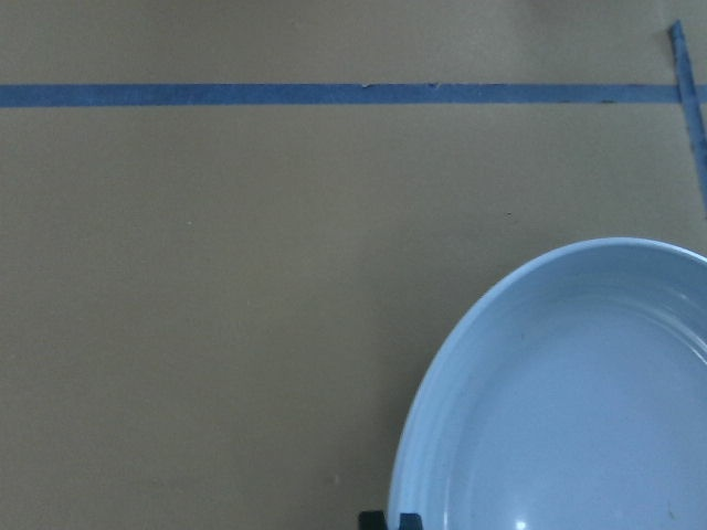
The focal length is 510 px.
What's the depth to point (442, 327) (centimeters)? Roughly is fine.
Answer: 22
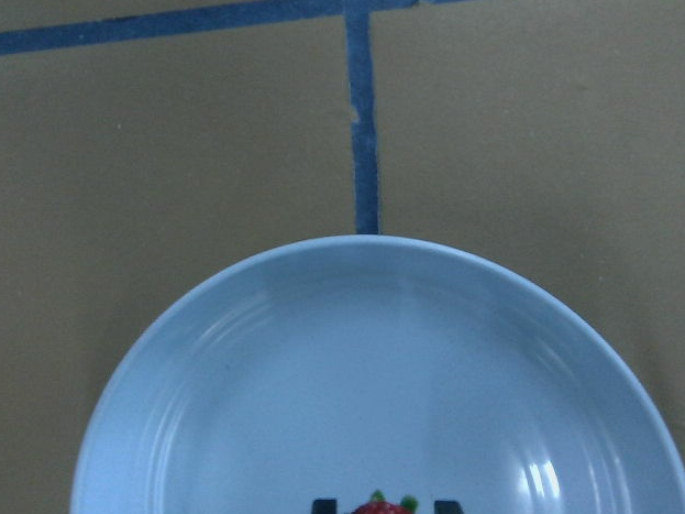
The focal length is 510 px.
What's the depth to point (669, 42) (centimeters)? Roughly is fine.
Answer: 19
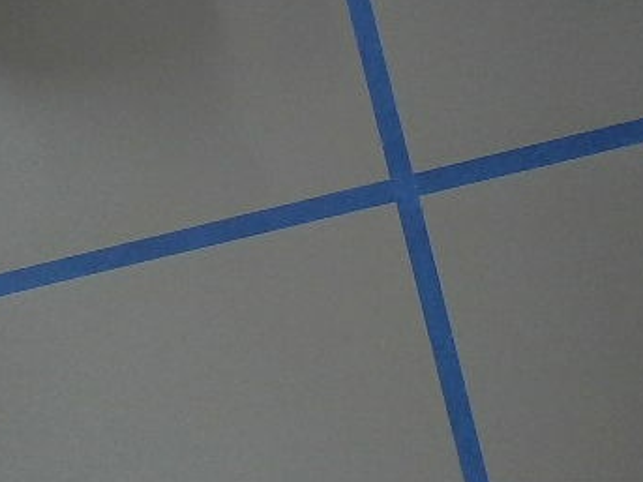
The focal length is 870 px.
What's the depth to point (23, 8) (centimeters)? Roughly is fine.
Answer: 38
